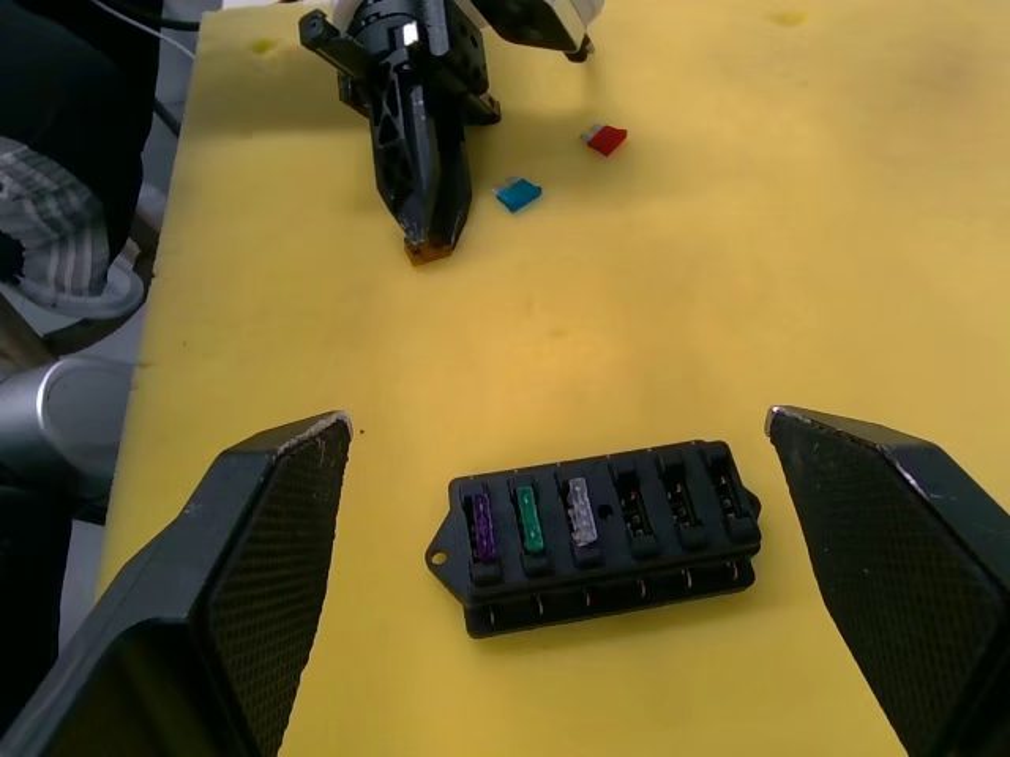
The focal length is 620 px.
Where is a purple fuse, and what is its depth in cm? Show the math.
Pixel: (485, 552)
Edge pixels: (478, 494), (486, 561)
Apparent size = sqrt((486 - 478)**2 + (561 - 494)**2) = 67 px
True size ~ 2.0 cm
Depth = focal length * true size / apparent size = 620 * 2.0 / 67 = 18.5 cm
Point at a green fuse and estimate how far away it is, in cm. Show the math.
Pixel: (524, 492)
Edge pixels: (525, 487), (535, 552)
Apparent size = sqrt((535 - 525)**2 + (552 - 487)**2) = 66 px
True size ~ 1.9 cm
Depth = focal length * true size / apparent size = 620 * 1.9 / 66 = 17.8 cm
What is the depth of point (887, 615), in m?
0.073
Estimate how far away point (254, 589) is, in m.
0.067
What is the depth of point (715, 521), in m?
0.182
